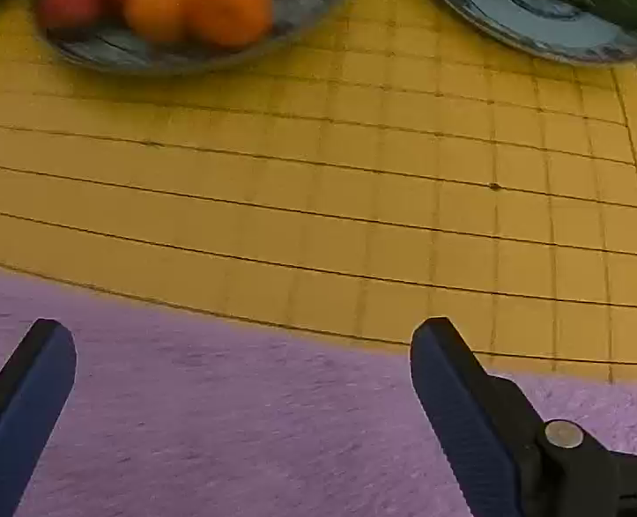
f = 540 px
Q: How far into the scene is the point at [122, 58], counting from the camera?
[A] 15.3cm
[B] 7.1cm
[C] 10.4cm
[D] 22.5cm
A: D
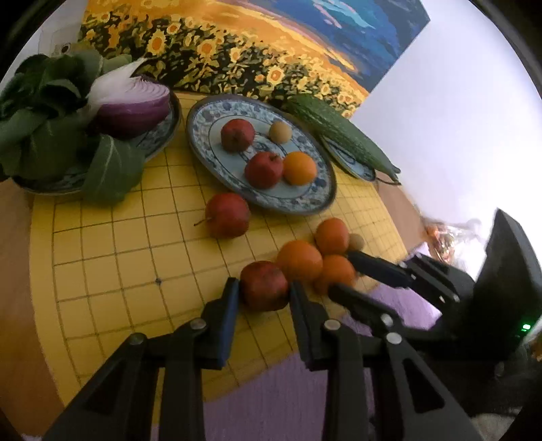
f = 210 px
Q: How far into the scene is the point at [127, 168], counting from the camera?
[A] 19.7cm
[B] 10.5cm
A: B
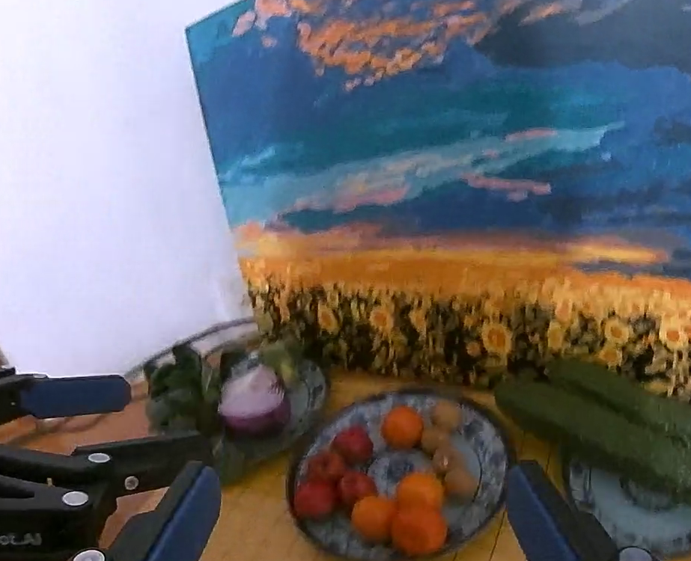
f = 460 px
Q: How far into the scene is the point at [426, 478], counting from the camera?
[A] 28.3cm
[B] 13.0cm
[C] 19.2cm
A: A
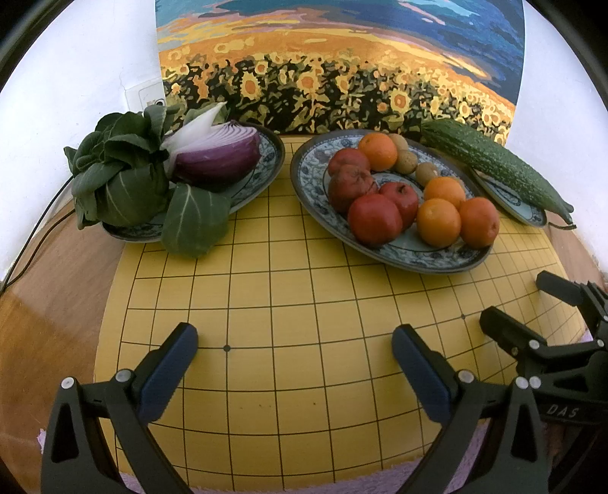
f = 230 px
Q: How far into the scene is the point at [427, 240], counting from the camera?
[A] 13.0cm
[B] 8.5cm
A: A
